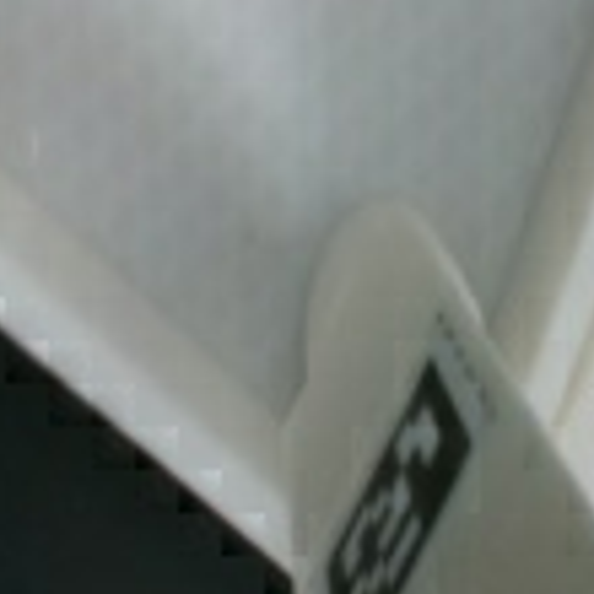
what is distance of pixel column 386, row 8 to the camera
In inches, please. 6.7 inches
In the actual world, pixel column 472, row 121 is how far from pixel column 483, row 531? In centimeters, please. 10.3 centimeters
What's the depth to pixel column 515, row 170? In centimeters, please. 17.4 centimeters
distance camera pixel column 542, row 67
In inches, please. 6.8 inches
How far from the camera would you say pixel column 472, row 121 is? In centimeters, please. 17.3 centimeters
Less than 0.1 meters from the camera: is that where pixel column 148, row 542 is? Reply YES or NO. NO
